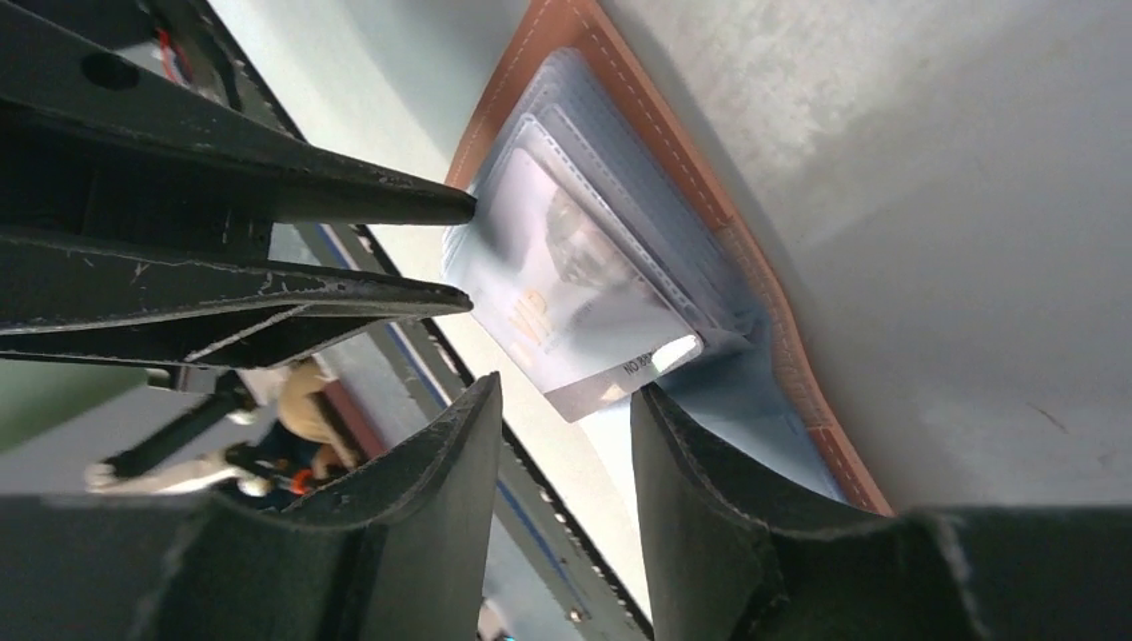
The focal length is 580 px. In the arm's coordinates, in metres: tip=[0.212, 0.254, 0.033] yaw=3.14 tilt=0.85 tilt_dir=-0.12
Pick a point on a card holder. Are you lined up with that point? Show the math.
Card holder: at (535, 40)
Where the gripper would land if lowered vertically: (577, 377)
Gap right in the image: about -0.030 m
Gap up in the image: about 0.073 m
Image right, in the arm's axes = (cos(yaw), sin(yaw)) = (cos(3.14), sin(3.14)) = (-1.000, 0.002)
Image up, in the arm's axes = (-sin(yaw), cos(yaw)) = (-0.002, -1.000)
Move = gap right * image right + gap up * image up = -0.030 * (-1.000, 0.002) + 0.073 * (-0.002, -1.000) = (0.030, -0.073) m
Target = tip + move = (0.212, 0.254) + (0.030, -0.073) = (0.242, 0.181) m
Length of the move = sqrt(0.030^2 + (-0.073)^2) = 0.079 m
Lined up (within 0.02 m)? 0.079 >= 0.02, so no
